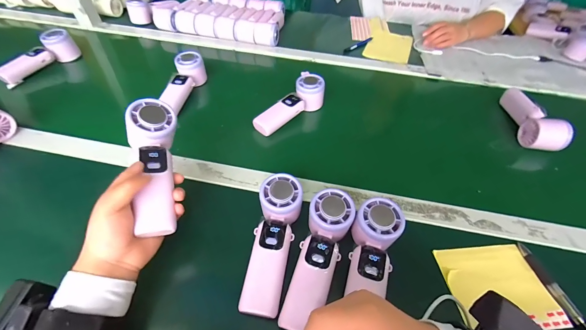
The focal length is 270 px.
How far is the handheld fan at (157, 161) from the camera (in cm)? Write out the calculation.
Edge pixels: (149, 98), (149, 237)
Actual size ≈ 16.6 cm
Apparent size = 237 − 98 = 139 px
Depth = focal length × actual size ÷ apparent size = 270 × 16.6 ÷ 139 = 32.2 cm
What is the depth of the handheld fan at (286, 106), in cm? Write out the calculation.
Edge pixels: (264, 136), (323, 78)
Actual size ≈ 16.0 cm
Apparent size = √((323 − 264)² + (136 − 78)²) = 83 px
Depth = focal length × actual size ÷ apparent size = 270 × 16.0 ÷ 83 = 52.0 cm
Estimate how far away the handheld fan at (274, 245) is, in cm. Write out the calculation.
Edge pixels: (286, 173), (259, 316)
Actual size ≈ 17.9 cm
Apparent size = √((286 − 259)² + (316 − 173)²) = 146 px
Depth = focal length × actual size ÷ apparent size = 270 × 17.9 ÷ 146 = 33.1 cm
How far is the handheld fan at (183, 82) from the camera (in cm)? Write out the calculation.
Edge pixels: (201, 56), (162, 101)
Actual size ≈ 12.7 cm
Apparent size = √((201 − 162)² + (101 − 56)²) = 60 px
Depth = focal length × actual size ÷ apparent size = 270 × 12.7 ÷ 60 = 57.1 cm
